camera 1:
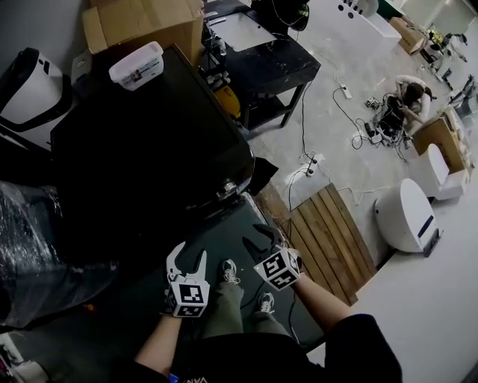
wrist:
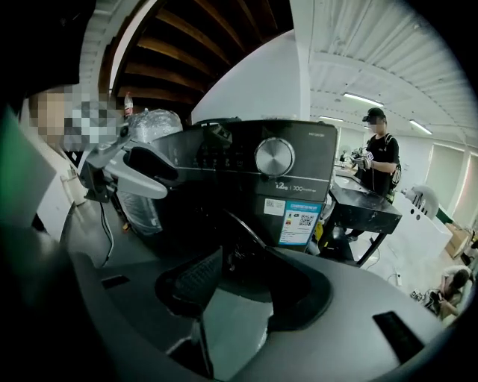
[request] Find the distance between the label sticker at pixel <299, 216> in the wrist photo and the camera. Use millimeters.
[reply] 208 mm or so.
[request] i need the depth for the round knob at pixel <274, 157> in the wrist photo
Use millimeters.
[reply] I'd estimate 172 mm.
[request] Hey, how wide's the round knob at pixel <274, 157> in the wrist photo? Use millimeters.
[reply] It measures about 64 mm.
